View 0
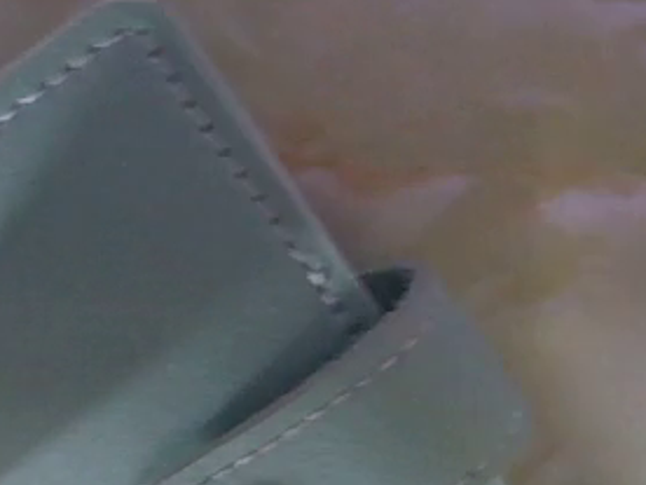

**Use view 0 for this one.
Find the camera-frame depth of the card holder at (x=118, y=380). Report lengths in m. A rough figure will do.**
The distance between the camera and the card holder at (x=118, y=380) comes out to 0.10 metres.

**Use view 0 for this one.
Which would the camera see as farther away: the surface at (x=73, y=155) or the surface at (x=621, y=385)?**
Of the pair the surface at (x=73, y=155) and the surface at (x=621, y=385), the one farther out is the surface at (x=621, y=385).

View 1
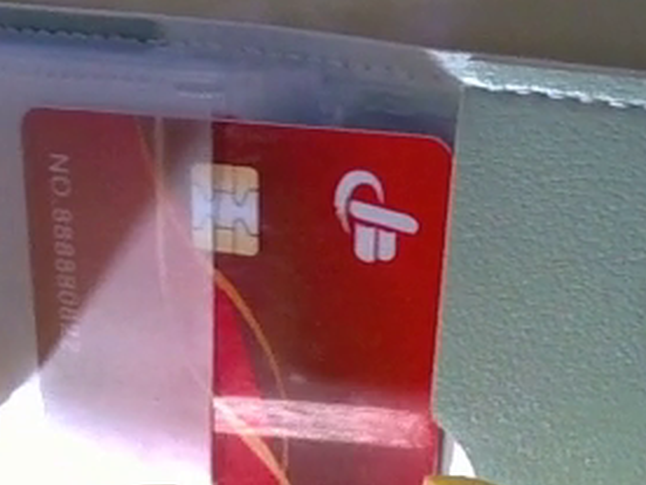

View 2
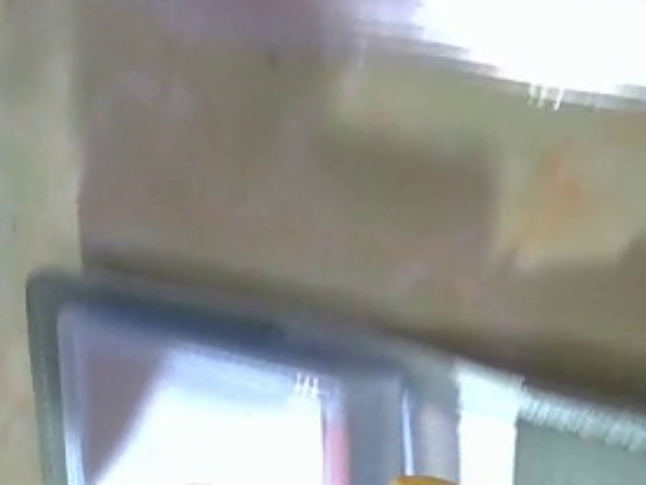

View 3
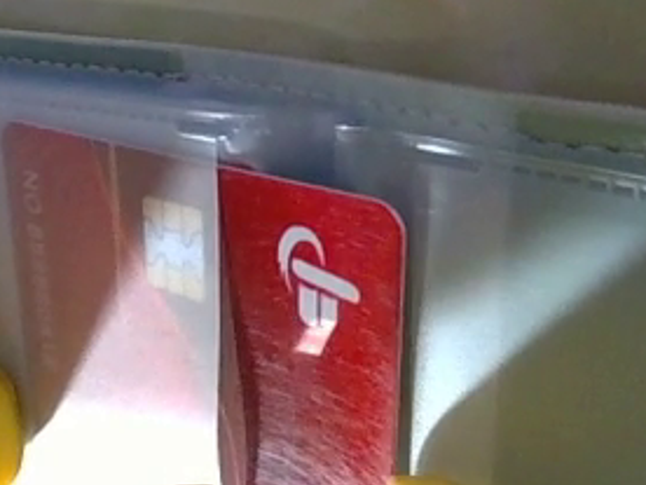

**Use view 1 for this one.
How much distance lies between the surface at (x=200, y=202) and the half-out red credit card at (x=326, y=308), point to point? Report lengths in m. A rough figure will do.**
The distance separating the surface at (x=200, y=202) and the half-out red credit card at (x=326, y=308) is roughly 0.02 metres.

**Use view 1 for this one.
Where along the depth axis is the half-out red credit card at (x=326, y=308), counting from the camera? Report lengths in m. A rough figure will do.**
The half-out red credit card at (x=326, y=308) lies at roughly 0.11 metres from the camera.

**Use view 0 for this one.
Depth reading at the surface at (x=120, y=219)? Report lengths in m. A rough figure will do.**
The range from the camera to the surface at (x=120, y=219) is 0.09 metres.

